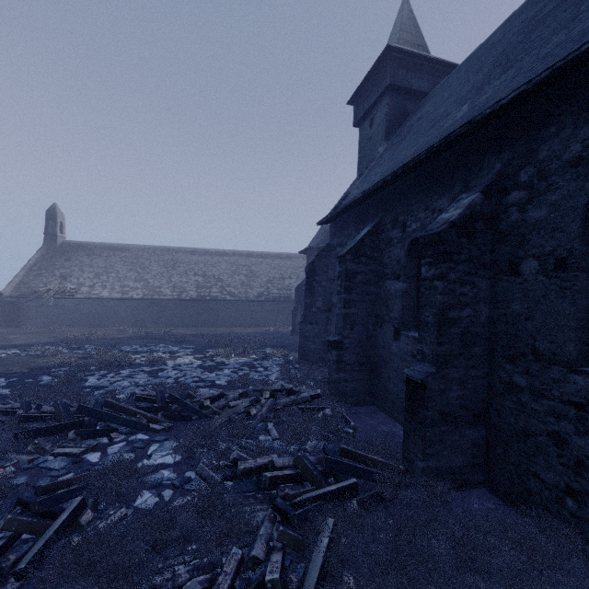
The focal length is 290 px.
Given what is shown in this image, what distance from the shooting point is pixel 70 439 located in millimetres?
6848

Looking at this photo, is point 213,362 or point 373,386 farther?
point 213,362

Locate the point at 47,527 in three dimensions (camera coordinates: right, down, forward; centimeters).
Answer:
(-357, 337, 425)

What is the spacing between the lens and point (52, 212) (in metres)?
32.5

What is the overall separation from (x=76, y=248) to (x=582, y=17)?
40318 mm

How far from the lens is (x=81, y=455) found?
6492 mm

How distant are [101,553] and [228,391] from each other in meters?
6.44

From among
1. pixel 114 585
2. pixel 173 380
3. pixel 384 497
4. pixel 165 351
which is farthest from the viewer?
pixel 165 351

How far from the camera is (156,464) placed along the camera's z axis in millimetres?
6242

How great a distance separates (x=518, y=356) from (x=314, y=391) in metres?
5.74

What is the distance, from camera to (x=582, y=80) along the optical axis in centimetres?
435

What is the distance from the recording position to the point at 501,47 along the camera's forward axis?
8.30 m

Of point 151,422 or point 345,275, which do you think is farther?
point 345,275

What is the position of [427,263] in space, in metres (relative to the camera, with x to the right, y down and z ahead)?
(2.70, -0.62, 5.97)

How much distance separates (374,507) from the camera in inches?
194

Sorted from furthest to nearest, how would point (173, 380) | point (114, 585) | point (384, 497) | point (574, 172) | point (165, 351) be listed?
point (165, 351) → point (173, 380) → point (384, 497) → point (574, 172) → point (114, 585)

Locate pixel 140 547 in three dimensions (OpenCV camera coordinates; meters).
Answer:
(-2.05, 3.36, 3.92)

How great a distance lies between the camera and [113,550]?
3848mm

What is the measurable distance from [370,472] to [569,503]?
2900 millimetres

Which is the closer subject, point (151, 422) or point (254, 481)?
point (254, 481)

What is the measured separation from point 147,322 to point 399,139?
27532 millimetres

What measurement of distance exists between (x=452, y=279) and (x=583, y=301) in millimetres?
1819

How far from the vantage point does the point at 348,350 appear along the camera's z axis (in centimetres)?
970
